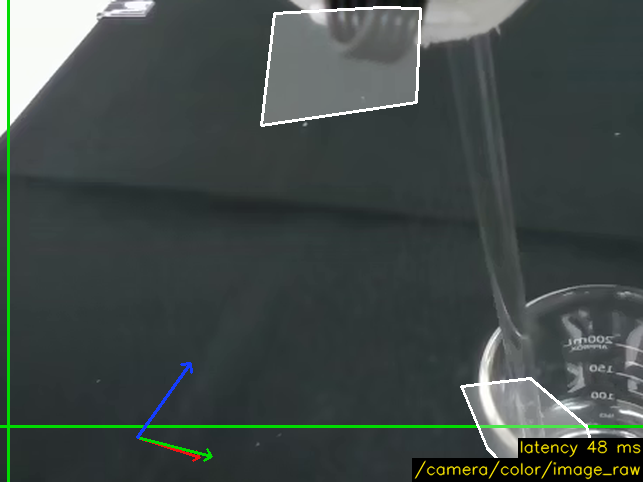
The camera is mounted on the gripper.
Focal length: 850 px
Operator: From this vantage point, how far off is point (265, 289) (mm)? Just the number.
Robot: 435
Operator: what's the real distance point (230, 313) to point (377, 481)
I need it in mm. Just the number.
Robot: 123
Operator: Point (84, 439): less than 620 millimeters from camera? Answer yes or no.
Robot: Yes.
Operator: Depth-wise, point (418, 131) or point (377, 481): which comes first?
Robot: point (377, 481)
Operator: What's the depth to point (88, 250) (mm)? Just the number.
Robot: 489
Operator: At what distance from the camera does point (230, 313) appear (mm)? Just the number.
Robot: 430
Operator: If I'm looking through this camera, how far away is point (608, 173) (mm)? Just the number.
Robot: 434
